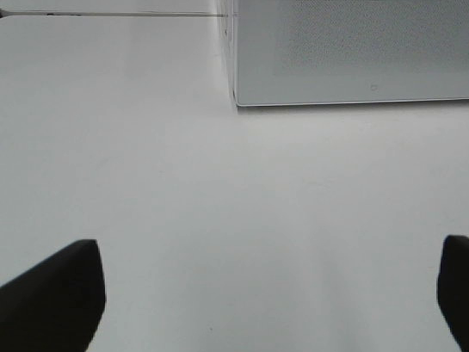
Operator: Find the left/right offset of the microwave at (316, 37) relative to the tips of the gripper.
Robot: right by 5.2 cm
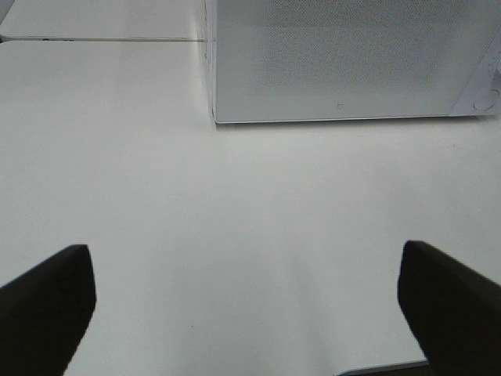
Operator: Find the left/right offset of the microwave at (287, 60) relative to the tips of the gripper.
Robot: right by 5.2 cm
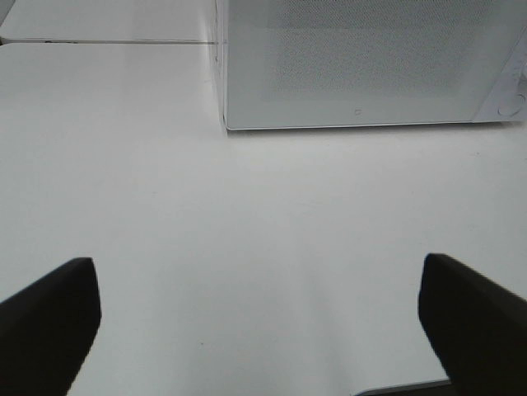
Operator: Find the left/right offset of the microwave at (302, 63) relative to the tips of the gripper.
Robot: right by 5.2 cm
